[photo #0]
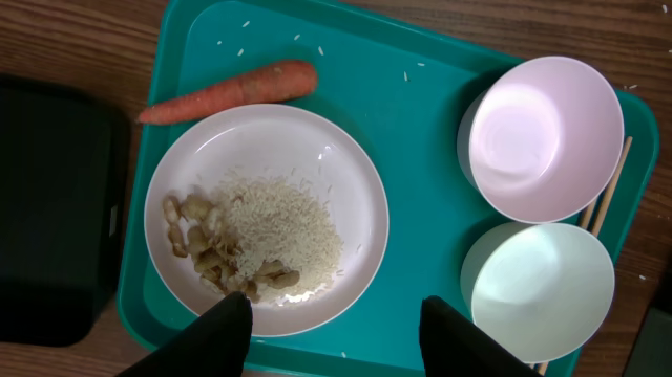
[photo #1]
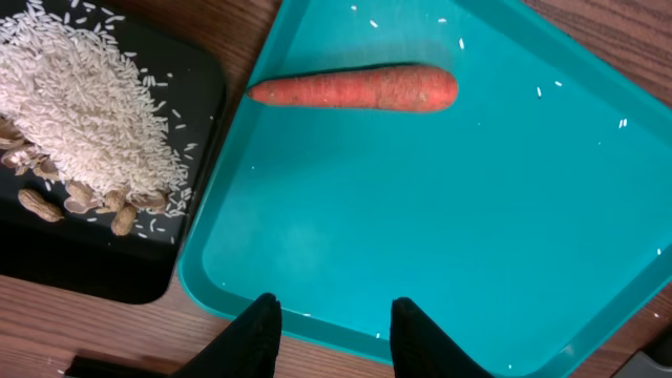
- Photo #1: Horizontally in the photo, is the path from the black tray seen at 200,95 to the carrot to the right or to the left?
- Right
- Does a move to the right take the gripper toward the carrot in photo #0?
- No
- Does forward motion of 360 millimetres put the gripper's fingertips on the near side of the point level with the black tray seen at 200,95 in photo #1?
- No
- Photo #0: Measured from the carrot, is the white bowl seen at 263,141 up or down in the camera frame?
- Down
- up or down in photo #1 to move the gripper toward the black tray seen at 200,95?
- Up
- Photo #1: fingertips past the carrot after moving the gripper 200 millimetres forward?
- Yes
